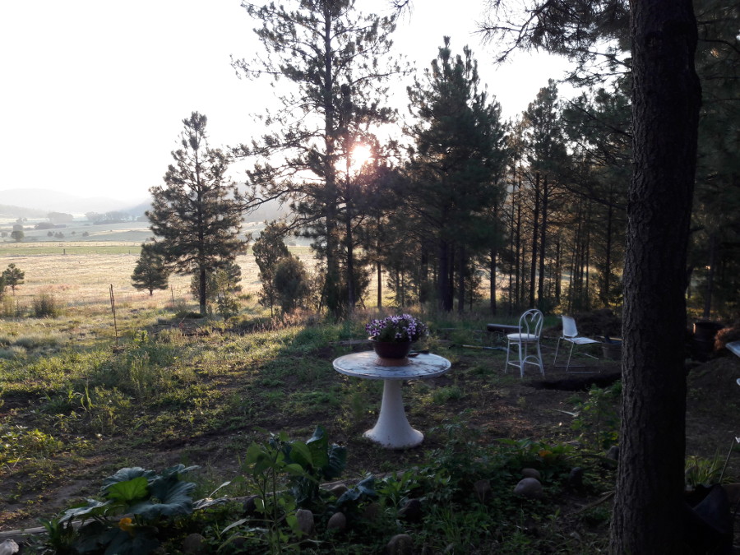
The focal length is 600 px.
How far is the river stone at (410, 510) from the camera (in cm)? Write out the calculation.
Opposite edges: (399, 512), (423, 512)
Physical span: about 15.5 cm
Apparent span = 423 - 399 = 24 px
Depth = focal length * physical span / apparent span = 600 * 15.5 / 24 = 387.5 cm
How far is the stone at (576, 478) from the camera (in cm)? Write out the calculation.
Opposite edges: (576, 466), (576, 489)
Physical span: about 16.6 cm
Apparent span = 489 - 466 = 23 px
Depth = focal length * physical span / apparent span = 600 * 16.6 / 23 = 433.0 cm
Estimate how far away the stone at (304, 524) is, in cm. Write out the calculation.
Opposite edges: (304, 509), (304, 536)
Physical span: about 17.4 cm
Apparent span = 536 - 509 = 27 px
Depth = focal length * physical span / apparent span = 600 * 17.4 / 27 = 386.7 cm
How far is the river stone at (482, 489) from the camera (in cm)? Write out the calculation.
Opposite edges: (482, 479), (482, 502)
Physical span: about 16.3 cm
Apparent span = 502 - 479 = 23 px
Depth = focal length * physical span / apparent span = 600 * 16.3 / 23 = 425.2 cm
